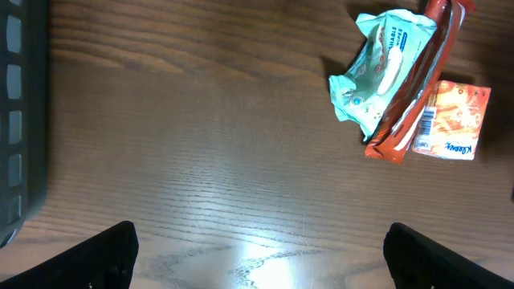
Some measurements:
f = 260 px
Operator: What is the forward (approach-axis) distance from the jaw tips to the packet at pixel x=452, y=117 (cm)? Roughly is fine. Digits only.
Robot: 17
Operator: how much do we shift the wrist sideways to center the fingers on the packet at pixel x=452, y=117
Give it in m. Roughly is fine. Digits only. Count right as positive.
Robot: 0.19
